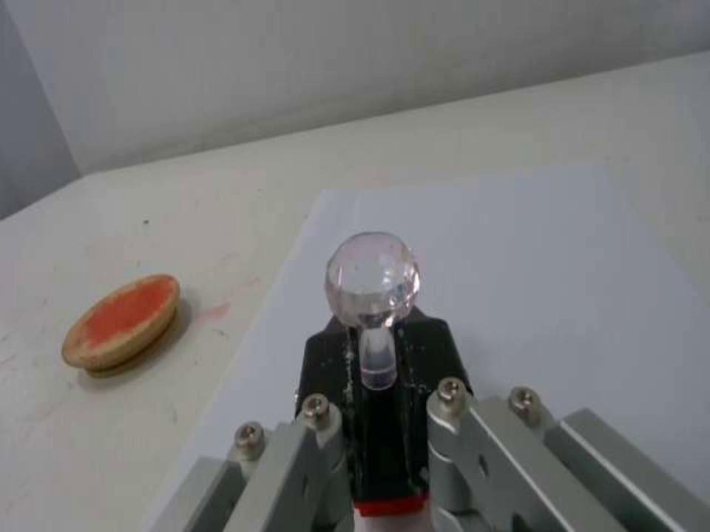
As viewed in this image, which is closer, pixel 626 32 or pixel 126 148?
pixel 626 32

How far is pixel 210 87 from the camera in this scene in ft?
1.709

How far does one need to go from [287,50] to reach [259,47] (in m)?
0.039

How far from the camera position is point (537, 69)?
0.432m

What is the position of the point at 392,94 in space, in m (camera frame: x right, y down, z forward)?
(0.049, -0.174, 0.478)

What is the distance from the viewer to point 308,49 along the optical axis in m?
0.470

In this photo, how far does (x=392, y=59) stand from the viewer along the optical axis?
0.456m

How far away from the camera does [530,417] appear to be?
8.0cm

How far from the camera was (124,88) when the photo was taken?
0.557m

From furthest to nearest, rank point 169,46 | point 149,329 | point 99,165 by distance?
point 99,165
point 169,46
point 149,329

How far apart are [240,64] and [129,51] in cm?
18.2

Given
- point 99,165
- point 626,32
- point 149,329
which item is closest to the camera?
point 149,329

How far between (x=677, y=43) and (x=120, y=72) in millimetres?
744

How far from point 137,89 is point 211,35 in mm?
157

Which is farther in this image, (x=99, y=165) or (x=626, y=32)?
(x=99, y=165)

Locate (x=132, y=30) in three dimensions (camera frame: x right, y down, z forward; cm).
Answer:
(-32.3, -25.8, 51.2)

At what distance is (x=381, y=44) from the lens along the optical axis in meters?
0.452

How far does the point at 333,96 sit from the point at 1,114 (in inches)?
25.02

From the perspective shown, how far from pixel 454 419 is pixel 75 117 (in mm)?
758

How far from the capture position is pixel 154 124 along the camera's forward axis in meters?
0.570

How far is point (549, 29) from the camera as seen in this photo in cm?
40.7

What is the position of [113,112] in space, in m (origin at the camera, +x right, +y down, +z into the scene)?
(-0.397, -0.192, 0.582)
